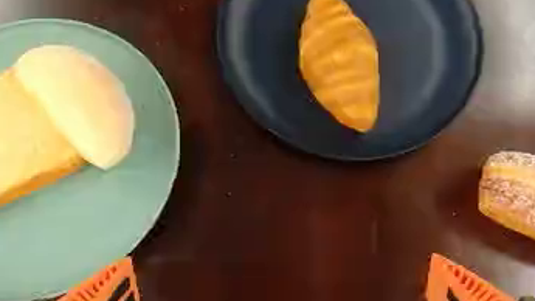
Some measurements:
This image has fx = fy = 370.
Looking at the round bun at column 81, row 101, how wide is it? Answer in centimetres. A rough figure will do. 6 cm or so.
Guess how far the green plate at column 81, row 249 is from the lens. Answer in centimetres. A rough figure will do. Somewhere near 31 cm.
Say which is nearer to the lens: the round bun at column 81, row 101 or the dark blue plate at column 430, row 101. The round bun, it seems.
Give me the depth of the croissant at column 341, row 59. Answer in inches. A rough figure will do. Estimated at 13 in.
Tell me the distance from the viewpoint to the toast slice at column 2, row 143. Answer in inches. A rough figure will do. Somewhere near 12 in.
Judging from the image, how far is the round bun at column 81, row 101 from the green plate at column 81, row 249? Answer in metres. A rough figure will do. roughly 0.12 m
